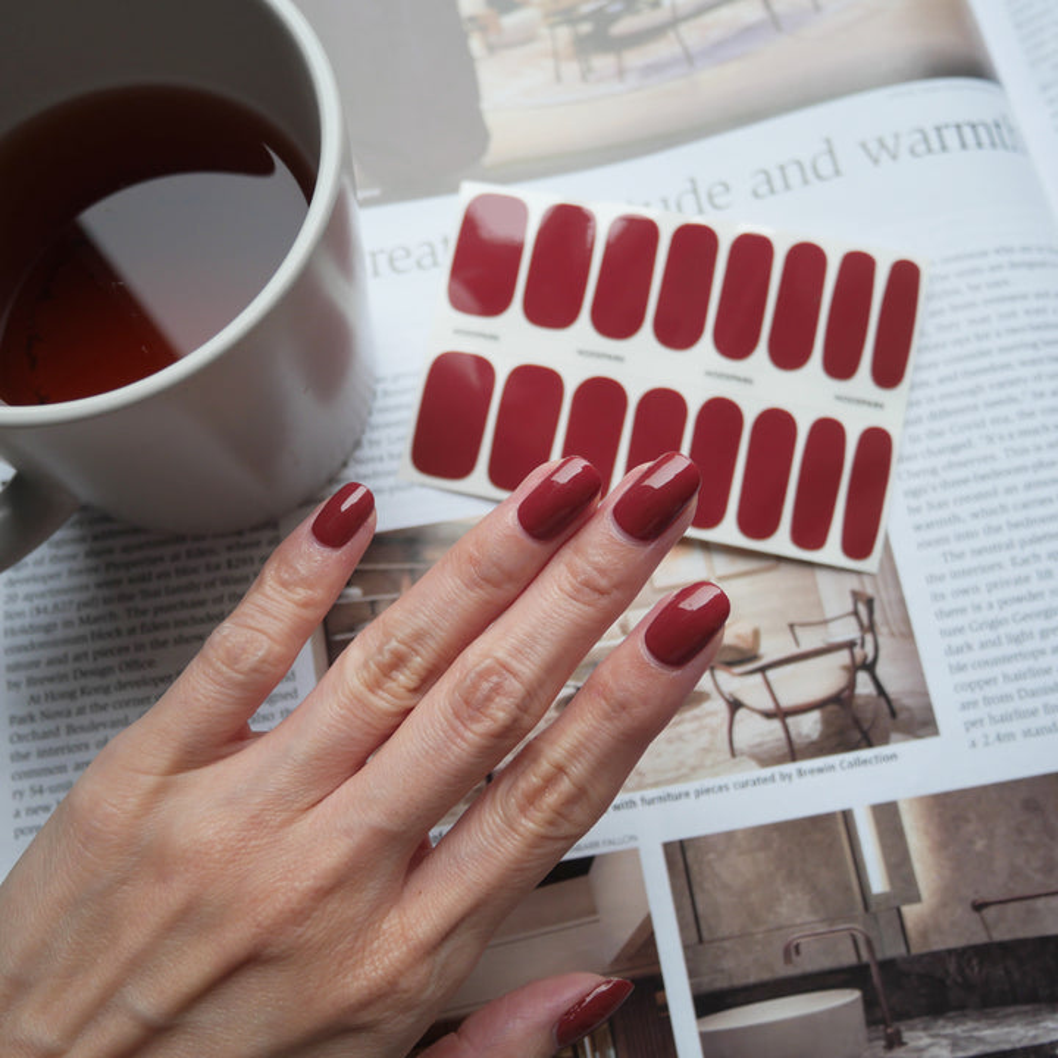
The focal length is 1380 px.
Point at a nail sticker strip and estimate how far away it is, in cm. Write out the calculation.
Pixel: (672, 365)
Endpoints: (438, 316), (901, 413)
Apparent span = √((901 - 438)² + (413 - 316)²) = 473 px
True span ≈ 8.2 cm
Distance from the camera = focal length · true span / apparent span = 1380 · 8.2 / 473 = 23.9 cm
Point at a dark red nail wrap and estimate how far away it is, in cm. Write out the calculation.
Pixel: (817, 484)
Endpoints: (805, 550), (830, 419)
Apparent span = √((830 - 805)² + (550 - 419)²) = 133 px
True span ≈ 2.3 cm
Distance from the camera = focal length · true span / apparent span = 1380 · 2.3 / 133 = 23.9 cm
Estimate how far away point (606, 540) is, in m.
0.20
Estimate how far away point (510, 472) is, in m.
0.24
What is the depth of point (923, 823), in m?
0.23
